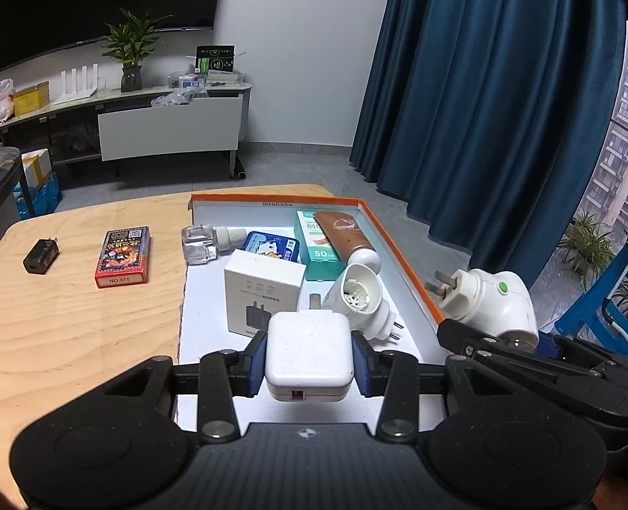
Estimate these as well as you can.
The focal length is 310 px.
The orange-rimmed tray at pixel <396, 251> — depth? Round it. -> 33 cm
Farther one, the white charger box at pixel <261, 294> or the white square charger at pixel <308, 350>? -> the white charger box
What depth would a depth sensor at the camera report for the TV console at pixel <155, 125>? Round it. -> 102 cm
Figure out whether the wooden table at pixel <66, 316> or the red card deck at pixel <124, 255> is nearer the camera. -> the wooden table
The brown tube at pixel <343, 234>: how much farther than the spot at pixel <156, 307>? Round it. -> 5 cm
Estimate how far from the lens the spot at pixel <127, 112> is. Round it. -> 93 cm
